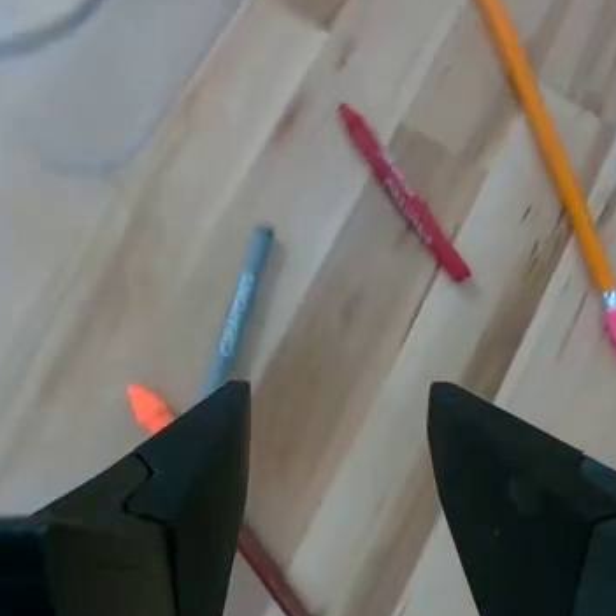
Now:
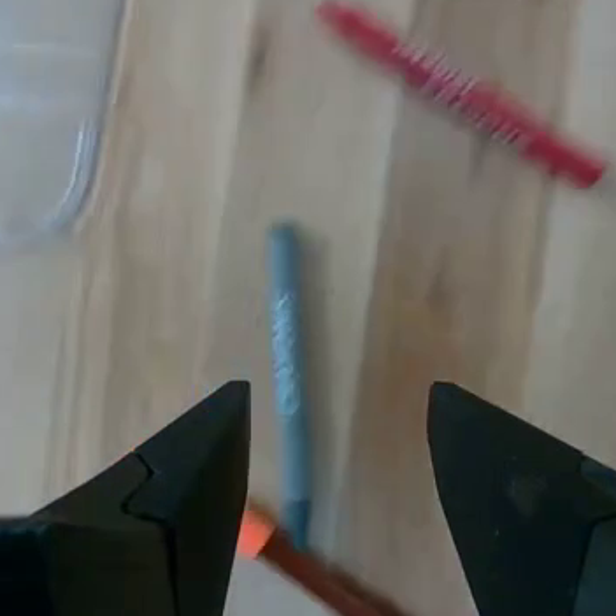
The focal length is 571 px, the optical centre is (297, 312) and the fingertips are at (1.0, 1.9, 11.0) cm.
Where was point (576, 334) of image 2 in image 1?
[423, 370]
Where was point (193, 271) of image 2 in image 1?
[190, 235]
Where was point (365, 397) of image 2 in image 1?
[278, 362]
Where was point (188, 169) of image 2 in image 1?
[215, 167]
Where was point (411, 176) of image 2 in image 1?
[358, 232]
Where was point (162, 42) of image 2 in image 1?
[229, 80]
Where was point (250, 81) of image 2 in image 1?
[277, 132]
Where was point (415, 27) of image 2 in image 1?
[392, 144]
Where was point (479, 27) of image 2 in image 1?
[429, 161]
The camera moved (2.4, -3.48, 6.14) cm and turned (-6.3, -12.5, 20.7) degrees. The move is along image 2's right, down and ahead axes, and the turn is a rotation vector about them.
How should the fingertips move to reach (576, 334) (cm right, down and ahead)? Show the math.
In image 1: (423, 370)
Lens distortion: small
Corrected for the turn = (423, 370) rotated by (6.3, 12.5, -20.7) degrees = (562, 235)
Disparity in y = 235 - 334 = -99 px
Pixels from centre = 235 - 312 = -77 px
Depth = (focal length * move down - pixels from centre * move ahead) / disparity = (571 * (-3.48) - (-77) * 6.14) / (-99) = (-1987.08 - (-472.78)) / (-99) = -1514.3 / (-99) = 15.3 cm
Right of the camera = (x - centre x) * depth / focal length = (576 - 297) * 15.3 / 571 = 7.5 cm
Down from the camera = (y - centre y) * depth / focal length = (334 - 312) * 15.3 / 571 = 0.6 cm
Offset = (right, down, depth) - fingertips = (7.5, 0.6, 15.3) - (1.0, 1.9, 11.0) = (6.5, -1.3, 4.3) cm
Between the fingers? no
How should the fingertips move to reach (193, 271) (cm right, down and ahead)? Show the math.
In image 1: (190, 235)
Lens distortion: small
Corrected for the turn = (190, 235) rotated by (6.3, 12.5, -20.7) degrees = (281, 194)
Disparity in x = 281 - 193 = 88 px
Pixels from centre = 281 - 297 = -16 px
Depth = (focal length * move right - pixels from centre * move ahead) / disparity = (571 * 2.4 - (-16) * 6.14) / 88 = (1370.4 - (-98.24)) / 88 = 1468.64 / 88 = 16.7 cm
Right of the camera = (x - centre x) * depth / focal length = (193 - 297) * 16.7 / 571 = -3.0 cm
Down from the camera = (y - centre y) * depth / focal length = (271 - 312) * 16.7 / 571 = -1.2 cm
Offset = (right, down, depth) - fingertips = (-3.0, -1.2, 16.7) - (1.0, 1.9, 11.0) = (-4.0, -3.1, 5.7) cm
Between the fingers? no
